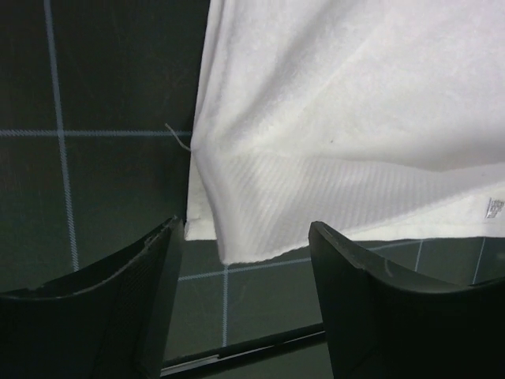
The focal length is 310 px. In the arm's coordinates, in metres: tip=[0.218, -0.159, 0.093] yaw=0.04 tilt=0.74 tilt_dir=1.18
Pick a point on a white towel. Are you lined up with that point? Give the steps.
White towel: pixel (351, 114)
Going straight down, the gripper lands at: (214, 201)
Gap right in the picture ~ 0.119 m
Gap up in the picture ~ 0.057 m
Picture right, in the arm's axes = (cos(yaw), sin(yaw)) = (cos(0.04), sin(0.04)) = (0.999, 0.040)
Picture up, in the arm's axes = (-sin(yaw), cos(yaw)) = (-0.040, 0.999)
Move = gap right * picture right + gap up * picture up = 0.119 * (0.999, 0.040) + 0.057 * (-0.040, 0.999) = (0.117, 0.062) m
New position = tip + move = (0.218, -0.159) + (0.117, 0.062) = (0.335, -0.097) m
Length of the move = sqrt(0.117**2 + 0.062**2) = 0.132 m
Lined up (within 0.02 m)? 0.132 >= 0.02, so no
